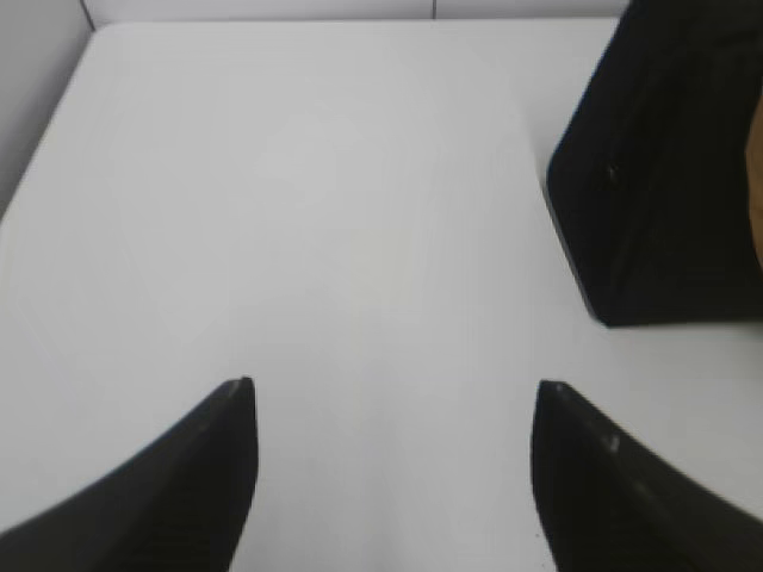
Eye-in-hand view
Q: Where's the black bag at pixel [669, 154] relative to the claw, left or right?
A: right
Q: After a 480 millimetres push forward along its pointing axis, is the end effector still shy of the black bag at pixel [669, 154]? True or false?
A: false
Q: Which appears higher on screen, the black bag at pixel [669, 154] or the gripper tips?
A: the black bag at pixel [669, 154]
